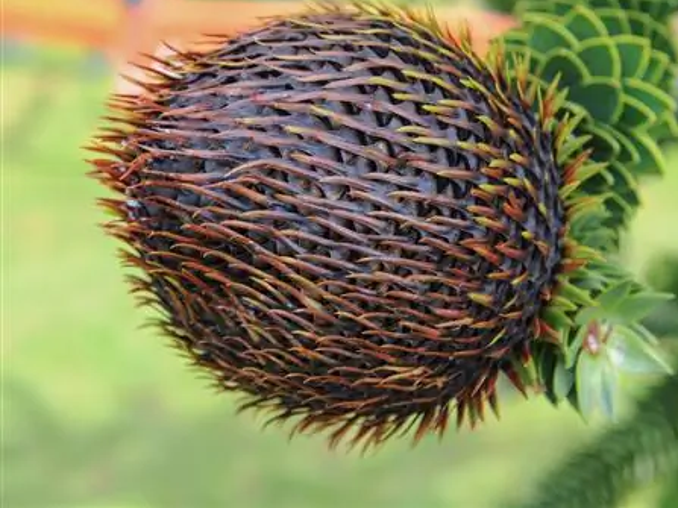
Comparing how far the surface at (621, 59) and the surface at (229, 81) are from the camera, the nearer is the surface at (229, 81).
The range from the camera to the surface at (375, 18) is 56.9 centimeters.
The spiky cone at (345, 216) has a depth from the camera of 51.6 centimeters.
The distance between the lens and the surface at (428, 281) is 52.5 centimeters.
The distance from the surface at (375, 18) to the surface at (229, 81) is 6.1 centimeters.
